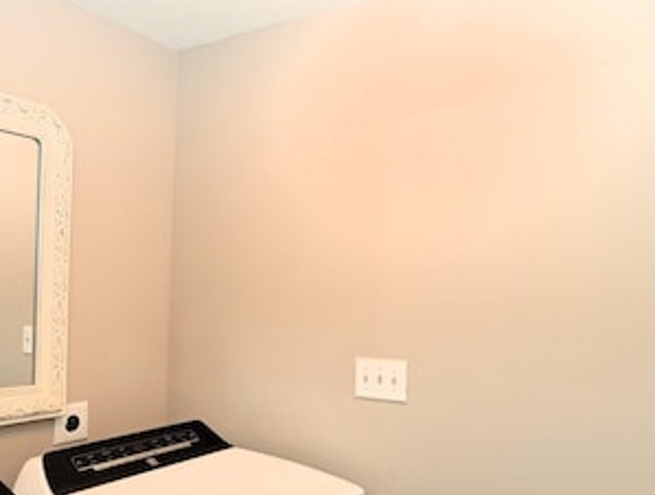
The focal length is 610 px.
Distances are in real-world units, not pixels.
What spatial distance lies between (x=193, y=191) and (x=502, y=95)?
1.08 metres

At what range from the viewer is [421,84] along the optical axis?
1739 mm

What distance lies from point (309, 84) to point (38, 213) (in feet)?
2.97

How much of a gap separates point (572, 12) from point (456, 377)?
949 millimetres

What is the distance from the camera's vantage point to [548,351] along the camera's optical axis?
1502 millimetres

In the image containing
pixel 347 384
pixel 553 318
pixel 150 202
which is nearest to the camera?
pixel 553 318

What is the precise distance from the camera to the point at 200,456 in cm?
178

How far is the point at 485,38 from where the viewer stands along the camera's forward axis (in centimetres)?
166

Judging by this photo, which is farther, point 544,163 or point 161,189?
point 161,189

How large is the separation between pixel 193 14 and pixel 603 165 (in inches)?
50.9

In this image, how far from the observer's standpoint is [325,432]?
5.88ft

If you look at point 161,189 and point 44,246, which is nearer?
point 44,246

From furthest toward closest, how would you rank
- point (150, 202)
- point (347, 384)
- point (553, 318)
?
point (150, 202)
point (347, 384)
point (553, 318)

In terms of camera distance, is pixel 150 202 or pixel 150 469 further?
pixel 150 202

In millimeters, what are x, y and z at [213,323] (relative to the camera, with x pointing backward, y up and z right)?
(-2056, -268, -397)

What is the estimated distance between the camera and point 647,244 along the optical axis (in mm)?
1419

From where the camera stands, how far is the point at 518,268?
1554 millimetres

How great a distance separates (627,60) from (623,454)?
91 centimetres

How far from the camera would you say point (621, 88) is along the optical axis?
148cm

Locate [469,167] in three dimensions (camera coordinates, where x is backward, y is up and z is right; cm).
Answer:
(-164, 20, 37)

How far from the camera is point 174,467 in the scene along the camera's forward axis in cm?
167

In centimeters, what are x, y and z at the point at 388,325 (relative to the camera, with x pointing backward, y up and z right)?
(-172, -23, 17)

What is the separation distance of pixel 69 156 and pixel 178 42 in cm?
62
